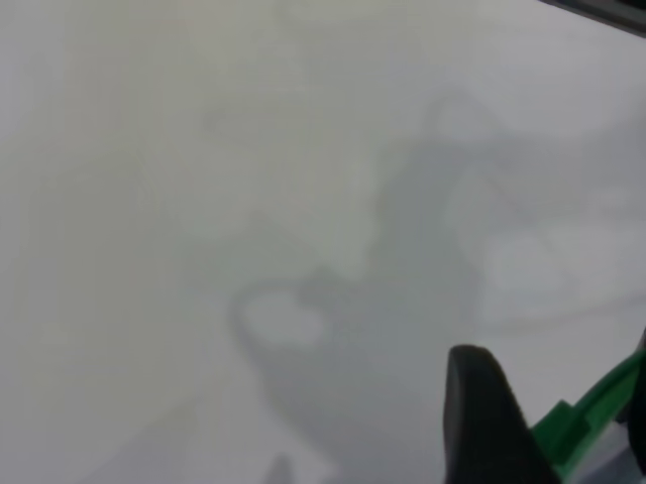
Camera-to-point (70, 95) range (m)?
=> ~0.339 meters
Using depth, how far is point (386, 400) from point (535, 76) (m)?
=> ~0.216 meters
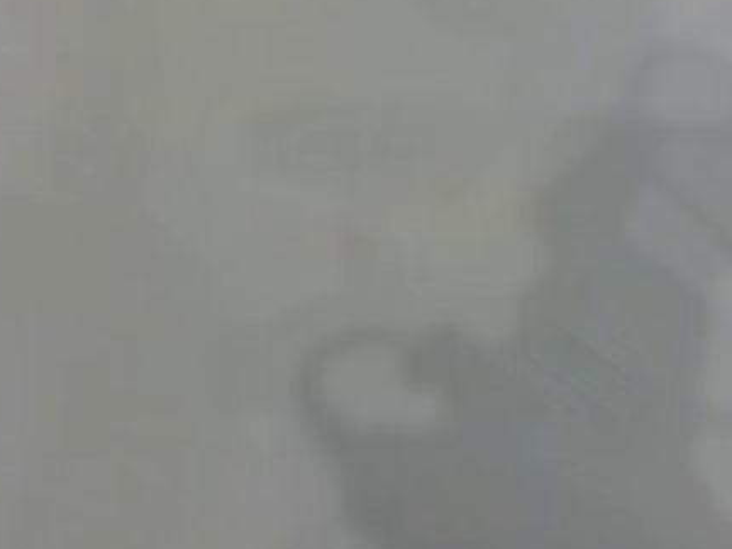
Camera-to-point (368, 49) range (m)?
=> ~0.384 meters
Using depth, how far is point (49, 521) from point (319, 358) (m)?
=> ~0.091 meters
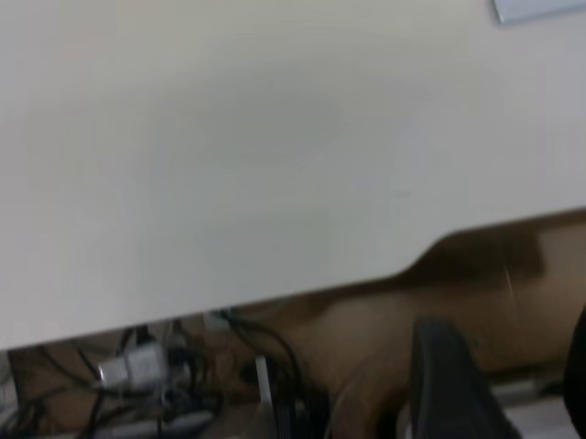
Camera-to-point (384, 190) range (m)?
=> ~0.450 meters
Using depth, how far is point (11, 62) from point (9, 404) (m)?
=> ~0.932 meters
